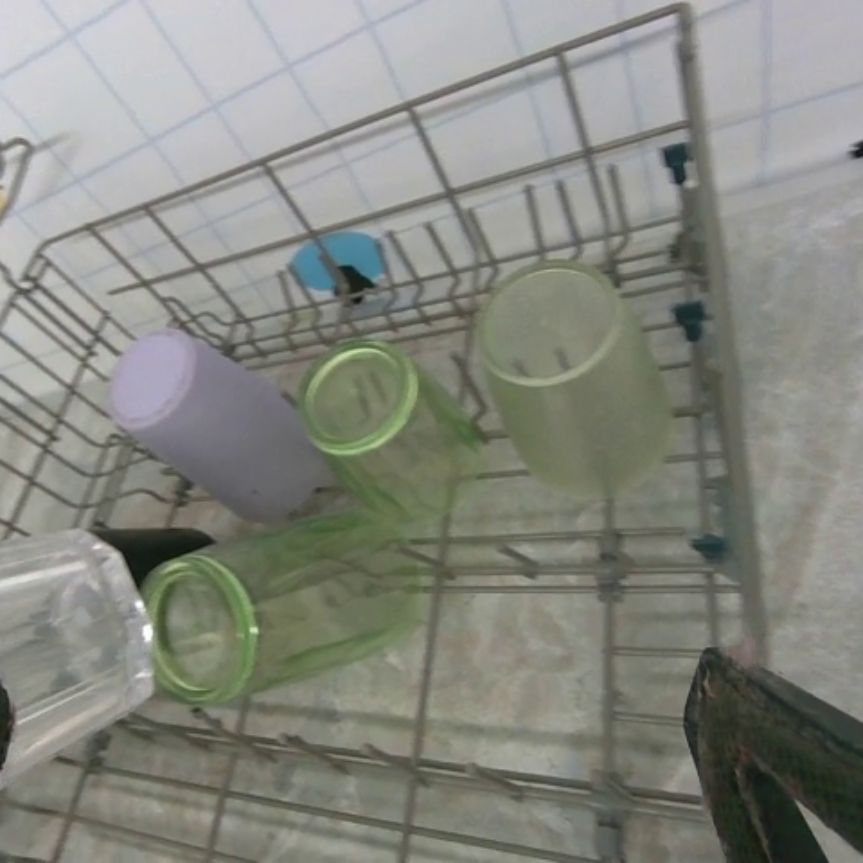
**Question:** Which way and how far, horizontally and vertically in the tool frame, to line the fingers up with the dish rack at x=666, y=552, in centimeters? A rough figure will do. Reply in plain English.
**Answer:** The sideways and vertical offset from the gripper's axis to the dish rack at x=666, y=552 is 17 cm right and 14 cm down.

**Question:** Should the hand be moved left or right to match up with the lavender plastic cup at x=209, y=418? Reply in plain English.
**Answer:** To bring the tool in line with the lavender plastic cup at x=209, y=418, nudge it left.

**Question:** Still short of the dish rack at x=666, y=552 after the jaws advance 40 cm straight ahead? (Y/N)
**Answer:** N.

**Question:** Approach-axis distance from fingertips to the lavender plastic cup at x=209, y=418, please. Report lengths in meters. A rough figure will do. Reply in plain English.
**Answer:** In the pointing direction, the distance still to close between the jaws and the lavender plastic cup at x=209, y=418 is 0.27 m.

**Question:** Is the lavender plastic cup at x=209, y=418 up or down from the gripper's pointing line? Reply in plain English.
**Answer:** To aim directly at the lavender plastic cup at x=209, y=418, the end effector must shift, in its own frame, down.

